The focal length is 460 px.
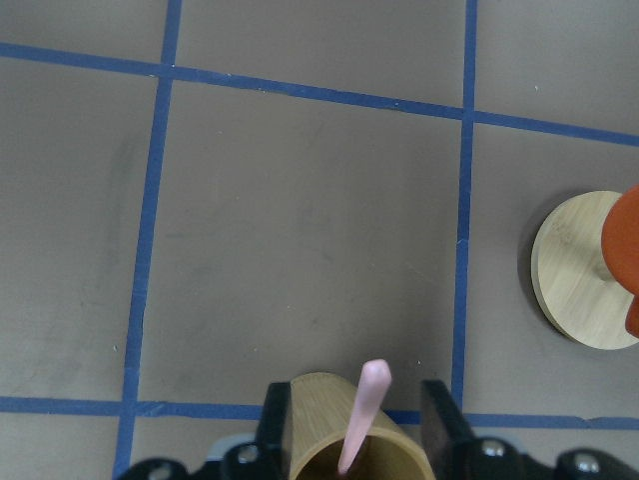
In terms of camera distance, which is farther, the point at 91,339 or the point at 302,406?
the point at 91,339

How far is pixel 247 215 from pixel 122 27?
16.3 centimetres

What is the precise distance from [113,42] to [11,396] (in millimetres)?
253

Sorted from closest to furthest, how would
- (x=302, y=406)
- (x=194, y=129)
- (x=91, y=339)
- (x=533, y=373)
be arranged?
(x=302, y=406), (x=91, y=339), (x=194, y=129), (x=533, y=373)

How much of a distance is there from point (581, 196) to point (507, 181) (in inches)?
2.33

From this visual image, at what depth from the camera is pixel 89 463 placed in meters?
0.308

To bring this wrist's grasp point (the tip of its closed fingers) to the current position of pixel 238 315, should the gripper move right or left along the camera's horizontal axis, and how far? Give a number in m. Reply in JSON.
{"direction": "left", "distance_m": 0.072}

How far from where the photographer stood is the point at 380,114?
36.4cm

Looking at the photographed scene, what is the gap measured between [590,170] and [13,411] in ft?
1.545

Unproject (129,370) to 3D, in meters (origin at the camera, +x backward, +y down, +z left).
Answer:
(-0.317, 0.089, 0.131)

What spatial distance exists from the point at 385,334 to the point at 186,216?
0.560 feet

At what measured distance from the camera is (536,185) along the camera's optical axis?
382 millimetres

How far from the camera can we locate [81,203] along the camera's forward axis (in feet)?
1.053

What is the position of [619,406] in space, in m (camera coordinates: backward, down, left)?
(-0.378, 0.136, -0.244)

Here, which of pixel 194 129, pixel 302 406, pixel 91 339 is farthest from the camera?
pixel 194 129

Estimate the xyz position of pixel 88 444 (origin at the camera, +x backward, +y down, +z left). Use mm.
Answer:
(-309, 137, 156)

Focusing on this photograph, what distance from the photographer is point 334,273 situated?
1.139 ft

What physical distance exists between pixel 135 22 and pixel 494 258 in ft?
1.068

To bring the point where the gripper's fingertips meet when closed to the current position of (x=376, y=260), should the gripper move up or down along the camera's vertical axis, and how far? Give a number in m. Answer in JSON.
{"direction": "up", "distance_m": 0.042}

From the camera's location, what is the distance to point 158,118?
0.335m

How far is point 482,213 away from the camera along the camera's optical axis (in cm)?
37.1

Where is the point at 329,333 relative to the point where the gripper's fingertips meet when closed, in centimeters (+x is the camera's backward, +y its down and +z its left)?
(-18.3, 1.1, 0.6)

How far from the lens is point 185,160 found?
0.335 metres

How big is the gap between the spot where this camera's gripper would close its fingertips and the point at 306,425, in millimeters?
88

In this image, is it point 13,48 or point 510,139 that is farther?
point 510,139

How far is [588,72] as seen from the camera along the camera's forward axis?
399 mm
